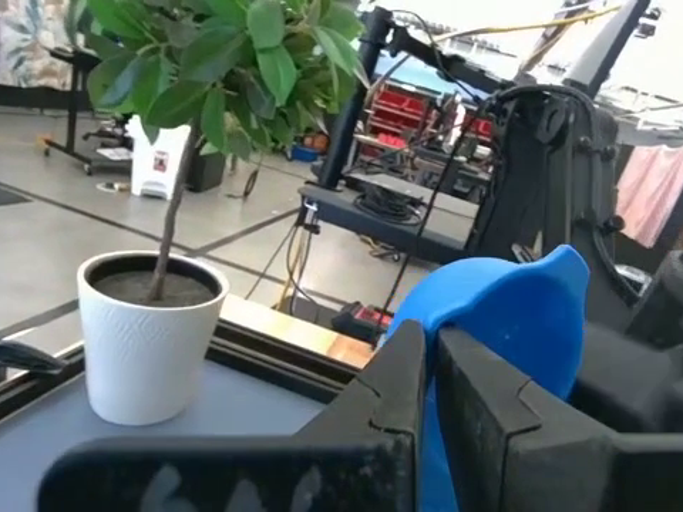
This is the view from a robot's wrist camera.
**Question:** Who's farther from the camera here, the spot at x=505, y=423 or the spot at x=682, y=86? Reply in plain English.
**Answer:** The spot at x=682, y=86 is further away.

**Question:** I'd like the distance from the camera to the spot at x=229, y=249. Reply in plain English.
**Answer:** That's 3.33 m.

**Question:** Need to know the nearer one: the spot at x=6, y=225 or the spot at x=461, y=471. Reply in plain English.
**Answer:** The spot at x=461, y=471 is the nearer one.

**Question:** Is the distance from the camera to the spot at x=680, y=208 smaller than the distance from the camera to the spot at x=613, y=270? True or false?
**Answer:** false

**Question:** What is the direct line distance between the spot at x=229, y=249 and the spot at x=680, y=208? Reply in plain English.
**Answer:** About 3.69 m apart.

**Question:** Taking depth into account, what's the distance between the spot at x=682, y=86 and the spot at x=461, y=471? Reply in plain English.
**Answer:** Roughly 4.96 m in a straight line.

